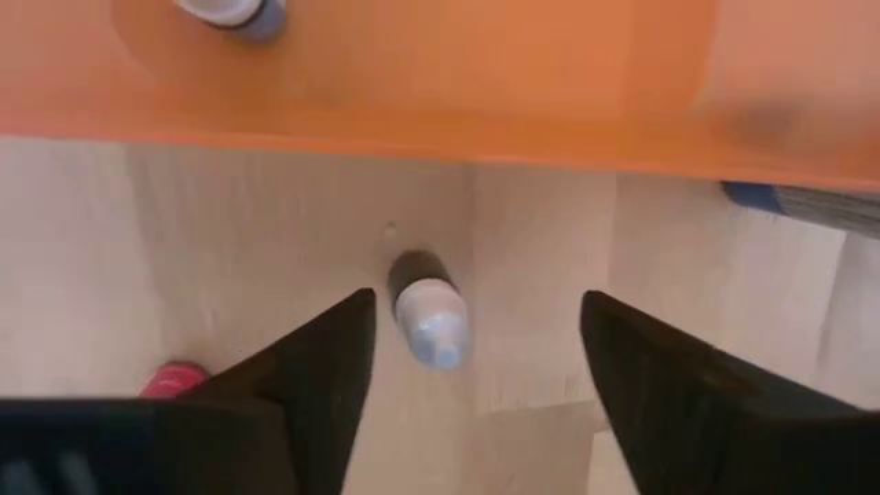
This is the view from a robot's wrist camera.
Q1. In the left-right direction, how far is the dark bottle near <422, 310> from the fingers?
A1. Left by 1.4 centimeters

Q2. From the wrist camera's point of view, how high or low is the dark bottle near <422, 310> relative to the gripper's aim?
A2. Up by 0.6 centimeters

